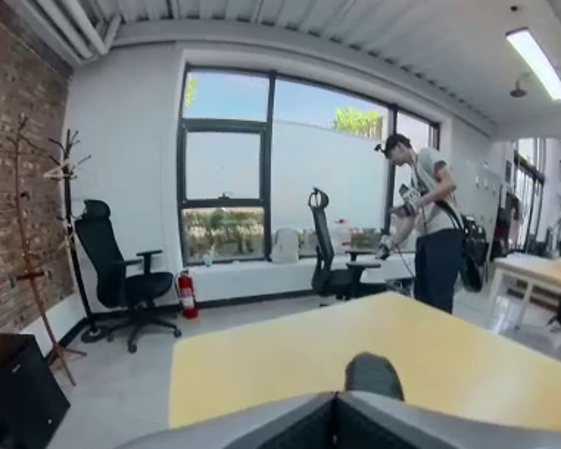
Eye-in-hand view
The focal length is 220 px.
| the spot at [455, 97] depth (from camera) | 264 cm. |
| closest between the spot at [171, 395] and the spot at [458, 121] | The spot at [171, 395]. |
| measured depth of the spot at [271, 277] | 236 cm. |
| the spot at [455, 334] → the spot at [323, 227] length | 127 cm. |
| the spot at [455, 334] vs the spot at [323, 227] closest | The spot at [455, 334]. |
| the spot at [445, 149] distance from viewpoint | 290 cm. |
